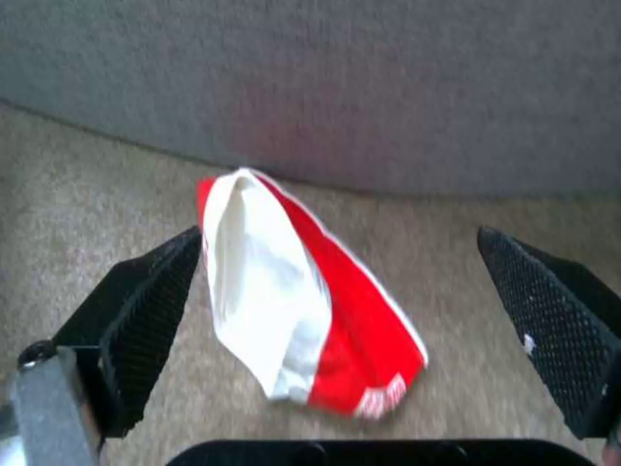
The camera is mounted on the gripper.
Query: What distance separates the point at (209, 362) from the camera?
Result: 20.2 cm.
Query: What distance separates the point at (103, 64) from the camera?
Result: 21.2 cm.
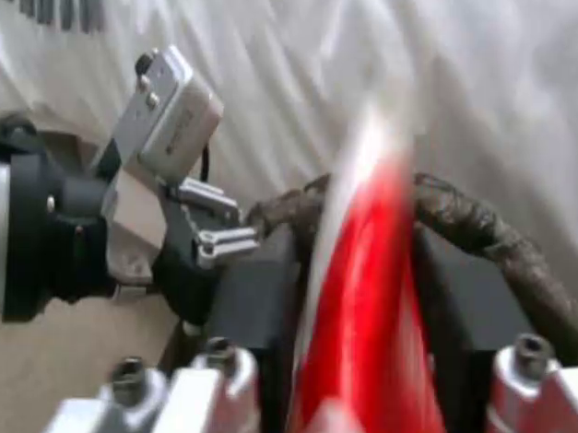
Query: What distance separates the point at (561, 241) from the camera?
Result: 28.0 cm.
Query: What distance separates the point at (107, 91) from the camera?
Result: 72.2 cm.
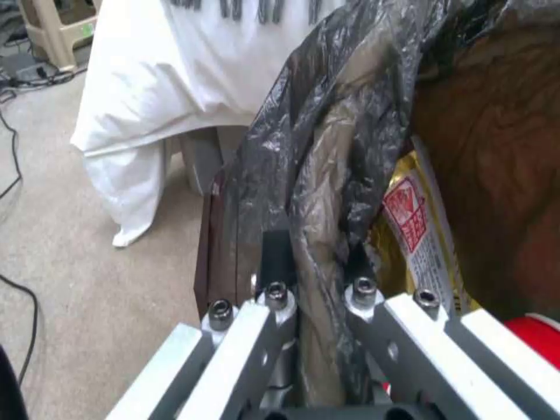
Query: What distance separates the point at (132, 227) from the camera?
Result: 71.3 cm.
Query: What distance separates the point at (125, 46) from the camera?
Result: 54.0 cm.
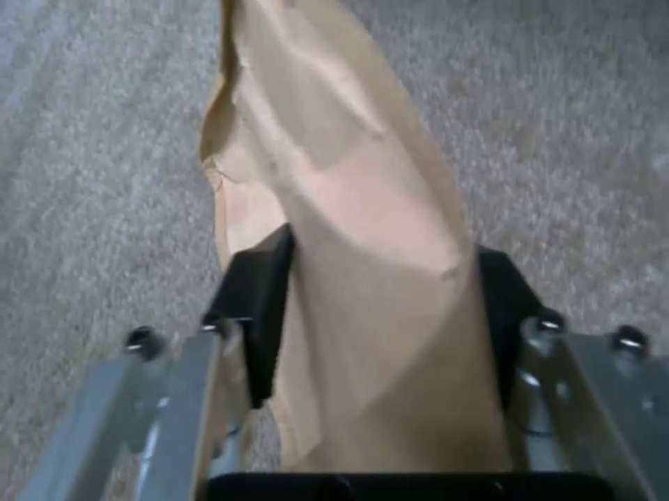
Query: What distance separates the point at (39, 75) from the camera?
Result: 22.6 cm.
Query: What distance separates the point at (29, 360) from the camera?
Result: 16.5 cm.
